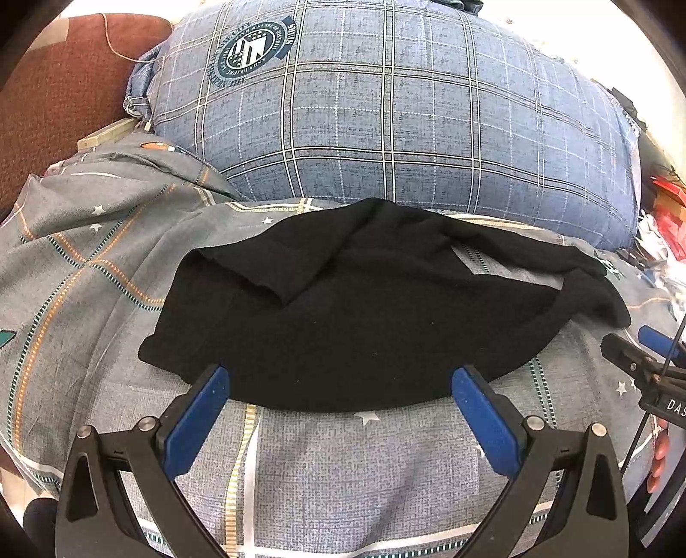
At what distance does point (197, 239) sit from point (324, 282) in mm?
189

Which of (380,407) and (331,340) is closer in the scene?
(380,407)

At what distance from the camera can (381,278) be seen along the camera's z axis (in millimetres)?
221

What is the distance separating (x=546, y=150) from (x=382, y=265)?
44.9 centimetres

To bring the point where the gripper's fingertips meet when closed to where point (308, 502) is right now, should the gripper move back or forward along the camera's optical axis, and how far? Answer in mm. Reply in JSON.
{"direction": "back", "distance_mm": 20}

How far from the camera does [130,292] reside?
19.8 cm

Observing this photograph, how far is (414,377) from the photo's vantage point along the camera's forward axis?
0.521 feet

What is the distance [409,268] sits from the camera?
223mm

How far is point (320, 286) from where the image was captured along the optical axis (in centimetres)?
21.3

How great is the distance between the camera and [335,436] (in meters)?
0.140

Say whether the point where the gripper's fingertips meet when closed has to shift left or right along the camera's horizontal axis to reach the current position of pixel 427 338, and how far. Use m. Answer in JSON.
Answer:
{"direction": "right", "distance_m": 0.062}

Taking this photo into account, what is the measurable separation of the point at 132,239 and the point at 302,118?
0.294 metres

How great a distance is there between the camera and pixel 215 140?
1.136ft

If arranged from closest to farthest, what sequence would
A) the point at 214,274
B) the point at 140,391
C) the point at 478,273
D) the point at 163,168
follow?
1. the point at 140,391
2. the point at 214,274
3. the point at 478,273
4. the point at 163,168

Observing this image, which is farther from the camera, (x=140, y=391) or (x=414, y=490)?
(x=140, y=391)

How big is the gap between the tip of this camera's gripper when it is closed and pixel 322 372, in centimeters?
3.9

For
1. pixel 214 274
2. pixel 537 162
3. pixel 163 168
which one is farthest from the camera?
pixel 537 162

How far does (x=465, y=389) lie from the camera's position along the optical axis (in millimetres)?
95

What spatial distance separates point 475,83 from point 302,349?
48.7 centimetres

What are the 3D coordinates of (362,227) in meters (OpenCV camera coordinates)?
(0.021, -0.060, 0.258)

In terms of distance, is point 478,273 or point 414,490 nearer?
point 414,490

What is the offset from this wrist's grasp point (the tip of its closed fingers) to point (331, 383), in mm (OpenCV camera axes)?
(-6, 25, 27)

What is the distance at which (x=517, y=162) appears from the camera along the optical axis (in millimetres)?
355

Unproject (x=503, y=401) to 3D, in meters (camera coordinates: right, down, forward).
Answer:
(0.058, 0.041, 0.075)

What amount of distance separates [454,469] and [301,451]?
0.094 meters

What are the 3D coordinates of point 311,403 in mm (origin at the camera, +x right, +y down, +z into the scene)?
(-18, 71, 149)

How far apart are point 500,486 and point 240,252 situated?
0.906 feet
